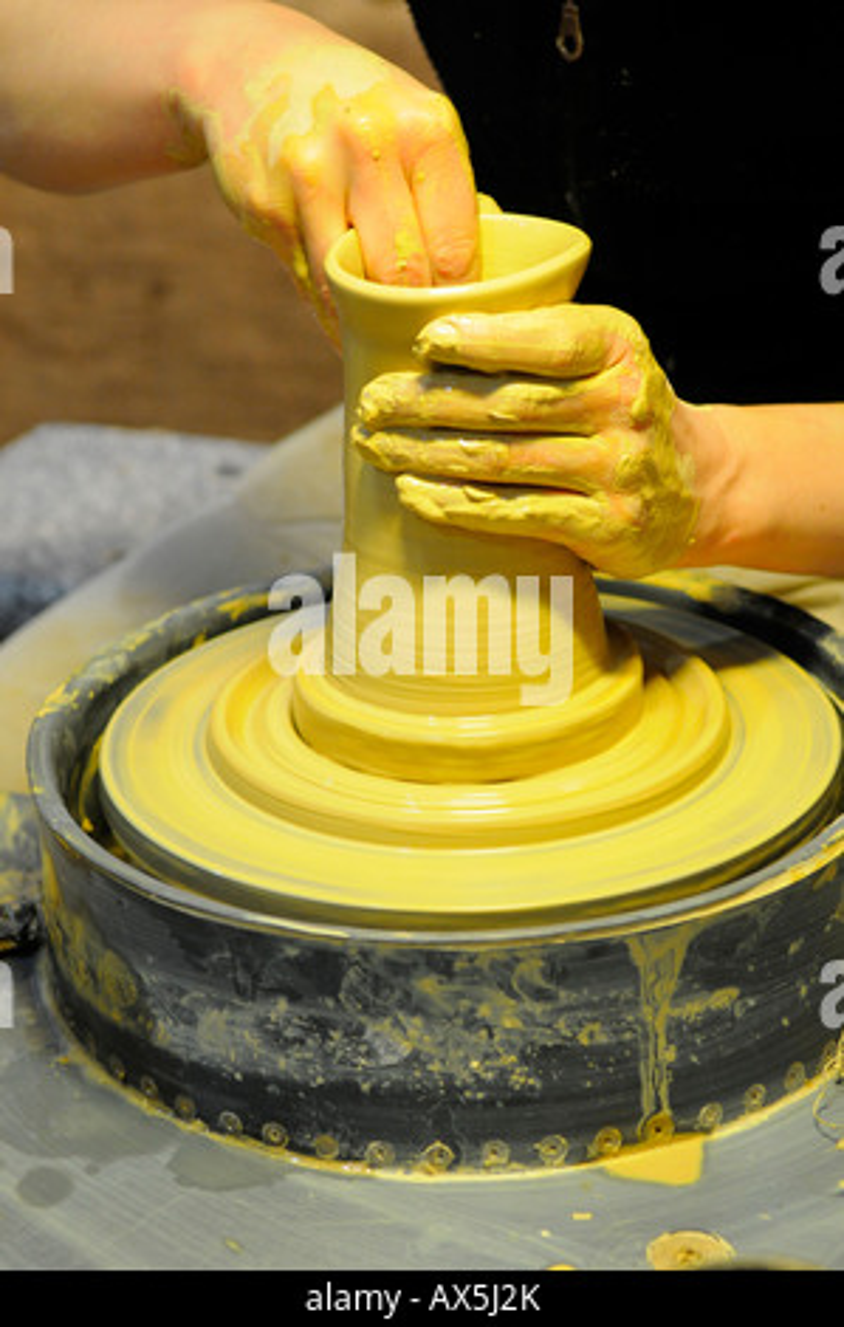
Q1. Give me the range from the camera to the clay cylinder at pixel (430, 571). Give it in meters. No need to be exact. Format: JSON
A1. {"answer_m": 1.02}

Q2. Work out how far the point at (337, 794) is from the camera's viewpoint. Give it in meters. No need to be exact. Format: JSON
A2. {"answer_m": 1.03}

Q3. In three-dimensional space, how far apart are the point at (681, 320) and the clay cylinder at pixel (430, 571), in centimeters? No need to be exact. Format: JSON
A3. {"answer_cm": 39}

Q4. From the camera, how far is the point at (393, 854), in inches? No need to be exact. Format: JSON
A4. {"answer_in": 39}

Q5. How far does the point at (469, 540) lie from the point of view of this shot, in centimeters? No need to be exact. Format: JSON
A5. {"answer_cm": 101}

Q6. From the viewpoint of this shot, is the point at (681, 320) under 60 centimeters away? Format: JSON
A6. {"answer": false}

